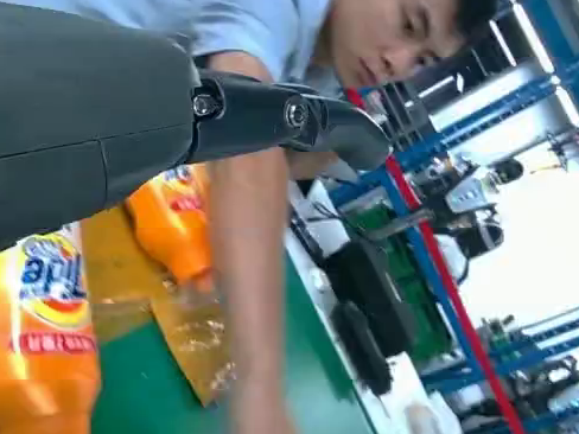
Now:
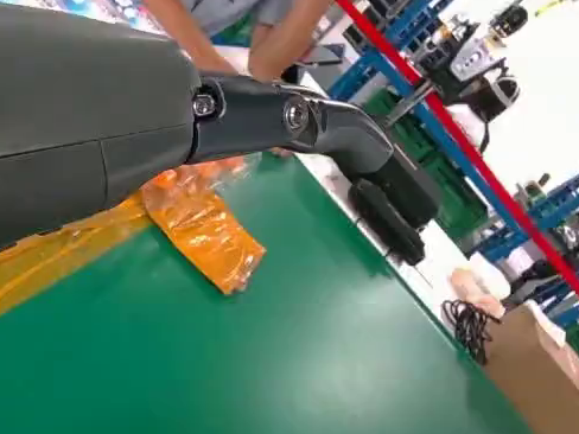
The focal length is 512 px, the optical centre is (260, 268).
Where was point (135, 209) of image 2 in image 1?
[141, 303]
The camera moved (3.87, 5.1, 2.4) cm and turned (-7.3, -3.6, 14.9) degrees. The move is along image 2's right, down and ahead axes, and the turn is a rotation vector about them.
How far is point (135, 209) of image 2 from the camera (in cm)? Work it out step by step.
Same point in image 1: (141, 303)
Lens distortion: small
With the camera's turn undone = (141, 303) rotated by (7.3, 3.6, -14.9) degrees = (179, 263)
Shift in y = 263 − 209 = 54 px
Pixels from centre = 263 − 268 = -5 px
Depth = (focal length × move down − pixels from centre × move ahead) ÷ shift = (512 × 5.1 − (-5) × 2.4) ÷ 54 = (2611.2 − (-12)) ÷ 54 = 2623.2 ÷ 54 = 48.6 cm
